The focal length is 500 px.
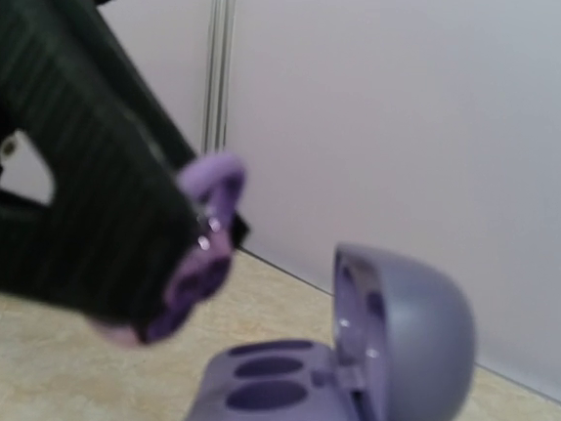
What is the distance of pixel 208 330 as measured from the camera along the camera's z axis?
592 mm

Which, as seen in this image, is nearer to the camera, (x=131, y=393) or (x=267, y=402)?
(x=267, y=402)

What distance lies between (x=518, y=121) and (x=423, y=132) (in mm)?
126

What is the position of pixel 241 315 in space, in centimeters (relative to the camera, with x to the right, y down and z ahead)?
(-5.0, 13.7, 63.7)

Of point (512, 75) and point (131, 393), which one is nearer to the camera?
point (131, 393)

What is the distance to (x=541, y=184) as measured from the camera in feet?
1.73

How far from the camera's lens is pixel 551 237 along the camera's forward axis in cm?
52.6

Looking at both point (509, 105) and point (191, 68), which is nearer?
point (509, 105)

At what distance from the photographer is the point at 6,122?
0.313ft

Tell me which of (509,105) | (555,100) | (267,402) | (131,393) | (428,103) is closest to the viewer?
(267,402)

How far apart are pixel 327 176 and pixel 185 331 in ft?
1.05

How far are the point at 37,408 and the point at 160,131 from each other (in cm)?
43.2

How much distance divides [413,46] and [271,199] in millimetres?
354

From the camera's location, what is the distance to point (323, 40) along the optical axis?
2.383 feet

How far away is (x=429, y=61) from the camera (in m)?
0.61

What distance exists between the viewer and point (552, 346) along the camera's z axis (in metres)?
0.53

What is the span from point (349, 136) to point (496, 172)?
0.740ft

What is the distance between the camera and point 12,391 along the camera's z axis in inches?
16.86

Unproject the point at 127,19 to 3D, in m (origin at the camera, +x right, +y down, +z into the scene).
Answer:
(-0.243, -0.306, 0.747)

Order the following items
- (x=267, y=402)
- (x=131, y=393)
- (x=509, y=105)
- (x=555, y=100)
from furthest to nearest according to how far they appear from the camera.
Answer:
(x=509, y=105) > (x=555, y=100) > (x=131, y=393) > (x=267, y=402)

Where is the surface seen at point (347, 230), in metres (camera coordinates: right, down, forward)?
(0.099, 0.029, 0.737)

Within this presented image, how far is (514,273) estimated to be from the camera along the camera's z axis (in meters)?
0.56

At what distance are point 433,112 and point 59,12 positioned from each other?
0.58 m
